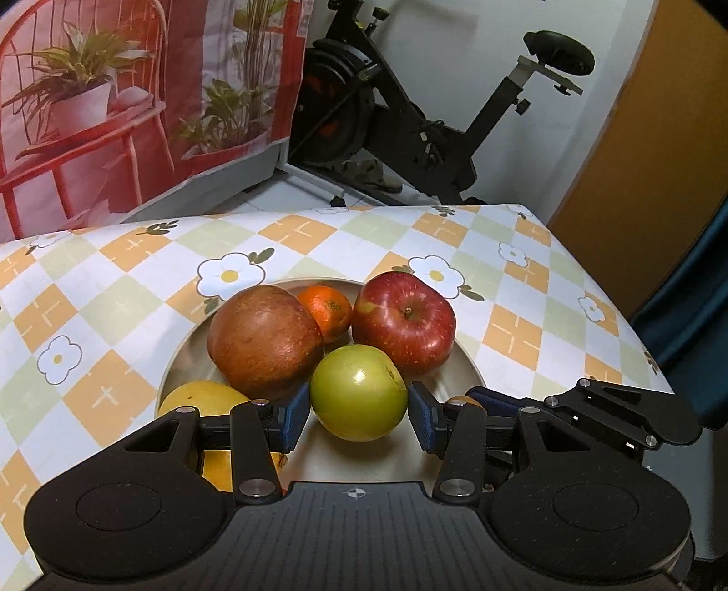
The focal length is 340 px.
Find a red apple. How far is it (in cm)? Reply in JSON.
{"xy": [400, 317], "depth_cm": 18.7}
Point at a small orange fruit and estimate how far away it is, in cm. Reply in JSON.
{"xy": [327, 304], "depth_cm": 21.0}
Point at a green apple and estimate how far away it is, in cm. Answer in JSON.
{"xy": [357, 386], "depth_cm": 13.6}
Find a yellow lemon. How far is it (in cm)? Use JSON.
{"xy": [213, 398], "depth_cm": 13.7}
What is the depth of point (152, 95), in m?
0.552
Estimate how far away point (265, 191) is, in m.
1.174
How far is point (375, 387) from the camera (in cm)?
13.7
